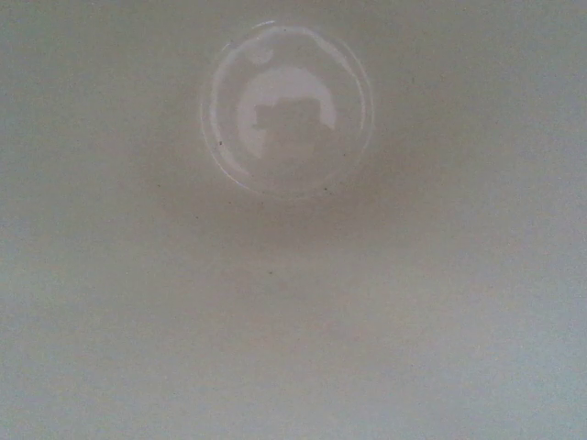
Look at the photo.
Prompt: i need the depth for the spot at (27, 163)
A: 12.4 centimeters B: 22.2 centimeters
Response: A

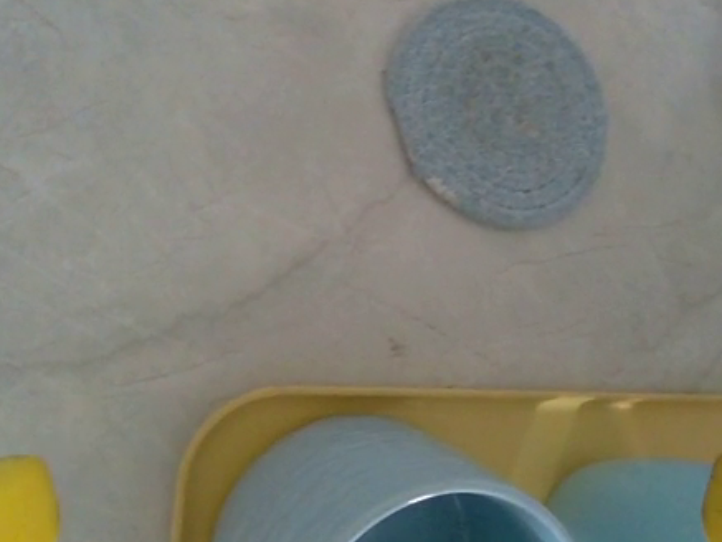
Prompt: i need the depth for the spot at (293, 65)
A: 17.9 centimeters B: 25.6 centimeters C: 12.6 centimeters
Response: B

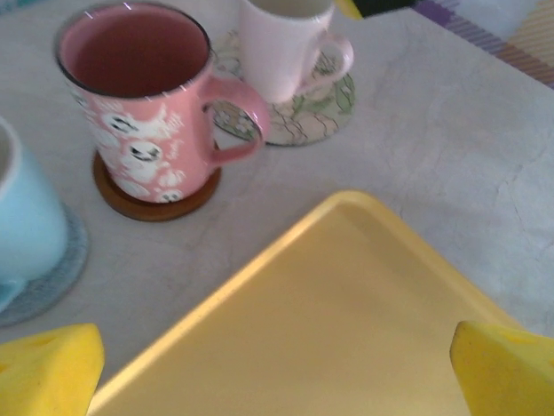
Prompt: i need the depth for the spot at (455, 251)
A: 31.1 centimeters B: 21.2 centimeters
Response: A

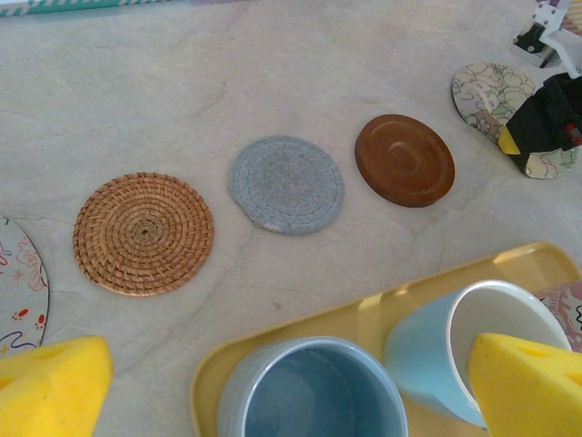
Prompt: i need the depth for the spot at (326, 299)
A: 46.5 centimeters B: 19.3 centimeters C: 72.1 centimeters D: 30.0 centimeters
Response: D

